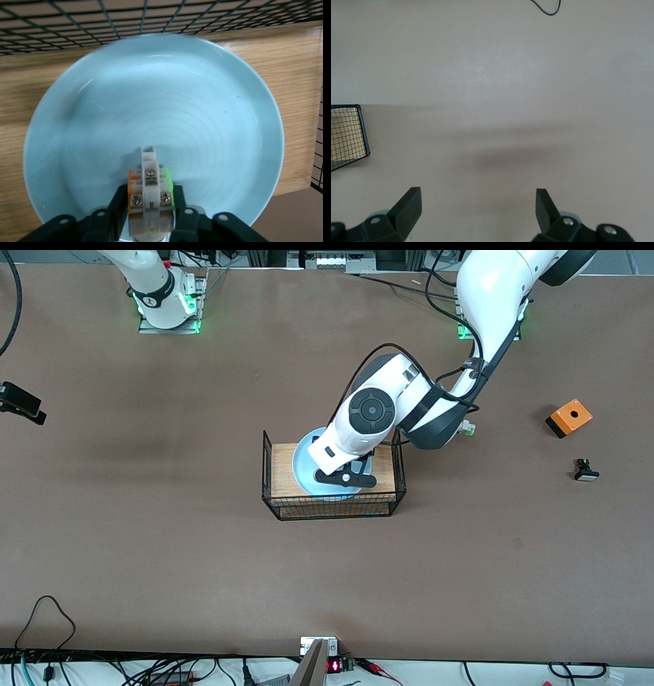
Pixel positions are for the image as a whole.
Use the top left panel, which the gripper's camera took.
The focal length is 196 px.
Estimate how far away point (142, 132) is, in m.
0.149
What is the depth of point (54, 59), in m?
0.129
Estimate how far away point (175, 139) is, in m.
0.154
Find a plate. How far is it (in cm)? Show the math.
Position in the image: (202, 116)
Opposite edges: (29, 127), (283, 130)
Size in pixels = √((283 - 29)² + (130 - 127)²) = 254 px
Actual size ≈ 18.2 cm
Depth = focal length × actual size / size in pixels = 196 × 18.2 / 254 = 14.0 cm
